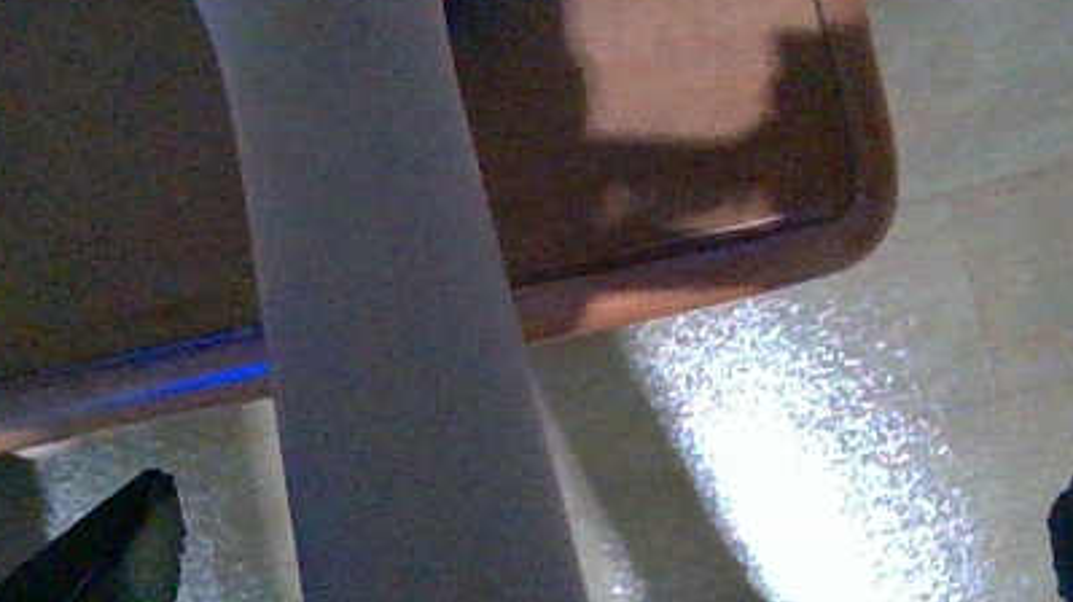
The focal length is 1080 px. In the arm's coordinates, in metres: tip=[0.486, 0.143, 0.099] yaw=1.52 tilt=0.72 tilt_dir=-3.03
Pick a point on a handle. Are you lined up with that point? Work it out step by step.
Handle: pixel (391, 315)
Spot straight below the gripper: (659, 484)
Offset right in the image ≈ -0.021 m
Offset up in the image ≈ 0.019 m
Image right, in the arm's axes = (cos(yaw), sin(yaw)) = (cos(1.52), sin(1.52)) = (0.051, 0.999)
Image up, in the arm's axes = (-sin(yaw), cos(yaw)) = (-0.999, 0.051)
Move = offset right * image right + offset up * image up = -0.021 * (0.051, 0.999) + 0.019 * (-0.999, 0.051) = (-0.020, -0.020) m
Target = tip + move = (0.486, 0.143) + (-0.020, -0.020) = (0.466, 0.123) m
Length of the move = sqrt((-0.020)^2 + (-0.020)^2) = 0.028 m
Lined up (within 0.02 m)? 0.028 >= 0.02, so no
